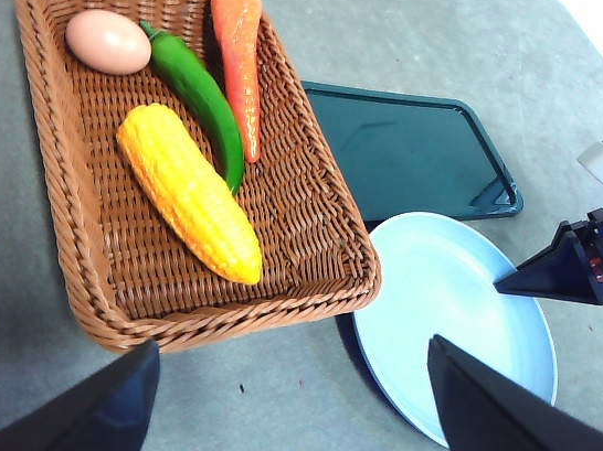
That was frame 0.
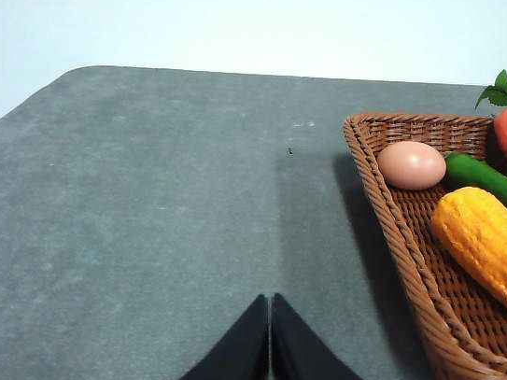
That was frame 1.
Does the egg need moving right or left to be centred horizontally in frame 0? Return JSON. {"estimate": "right"}
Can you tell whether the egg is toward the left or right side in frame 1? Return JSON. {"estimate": "right"}
